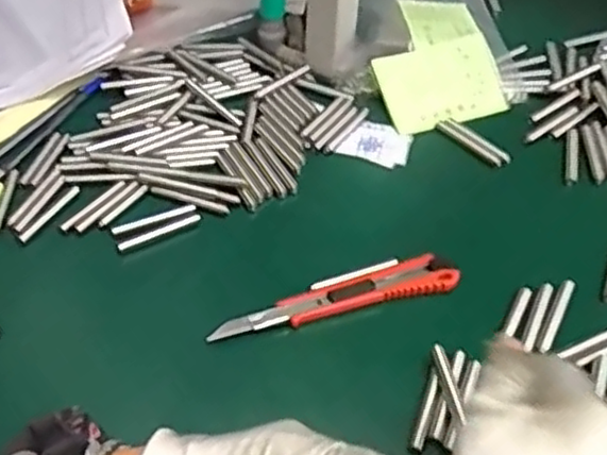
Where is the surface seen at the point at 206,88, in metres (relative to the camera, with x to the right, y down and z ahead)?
(-0.079, -0.114, 0.583)

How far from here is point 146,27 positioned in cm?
63.3

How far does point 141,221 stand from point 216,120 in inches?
4.57

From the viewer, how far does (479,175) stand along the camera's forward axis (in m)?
0.533

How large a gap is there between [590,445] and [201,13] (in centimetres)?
53.8

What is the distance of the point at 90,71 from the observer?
0.570 m

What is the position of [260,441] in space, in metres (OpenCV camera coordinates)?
(-0.018, 0.091, 0.307)

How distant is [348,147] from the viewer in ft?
1.796

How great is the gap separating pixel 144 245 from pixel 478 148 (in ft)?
0.837

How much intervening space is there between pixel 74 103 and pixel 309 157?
199 mm

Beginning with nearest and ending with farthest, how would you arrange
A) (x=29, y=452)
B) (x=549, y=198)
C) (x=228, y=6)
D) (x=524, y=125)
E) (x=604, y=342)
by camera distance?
(x=29, y=452) < (x=604, y=342) < (x=549, y=198) < (x=524, y=125) < (x=228, y=6)

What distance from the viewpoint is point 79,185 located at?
0.500 m

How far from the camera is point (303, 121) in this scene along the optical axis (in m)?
0.561

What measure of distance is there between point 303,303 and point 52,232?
17.7 centimetres

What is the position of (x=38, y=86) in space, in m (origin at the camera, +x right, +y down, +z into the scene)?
(-0.220, -0.117, 0.579)

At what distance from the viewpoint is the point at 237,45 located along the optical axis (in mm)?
620

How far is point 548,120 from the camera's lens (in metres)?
0.579

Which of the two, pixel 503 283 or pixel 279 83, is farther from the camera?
pixel 279 83

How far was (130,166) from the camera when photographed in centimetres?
51.0

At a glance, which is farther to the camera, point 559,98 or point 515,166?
point 559,98

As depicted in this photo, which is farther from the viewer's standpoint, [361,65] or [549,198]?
[361,65]

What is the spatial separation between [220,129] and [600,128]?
0.287 m

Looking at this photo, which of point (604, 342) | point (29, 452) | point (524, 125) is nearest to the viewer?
point (29, 452)
